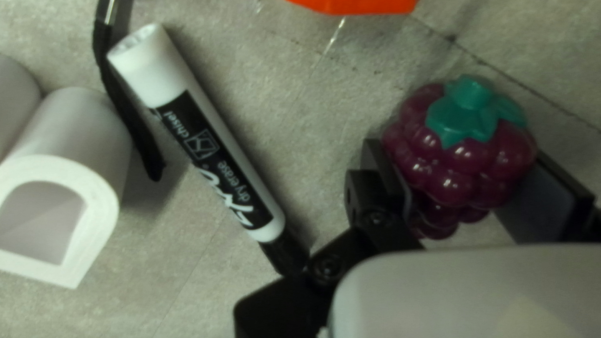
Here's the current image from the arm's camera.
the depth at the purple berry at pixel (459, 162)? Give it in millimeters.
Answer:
about 130 mm
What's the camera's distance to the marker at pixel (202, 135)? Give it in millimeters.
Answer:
about 131 mm
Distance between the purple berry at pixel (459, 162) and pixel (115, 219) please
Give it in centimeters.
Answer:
about 10 cm
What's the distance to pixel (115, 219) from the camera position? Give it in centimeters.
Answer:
about 12 cm
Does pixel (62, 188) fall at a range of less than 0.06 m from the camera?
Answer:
no
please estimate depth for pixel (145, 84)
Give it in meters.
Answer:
about 0.12 m
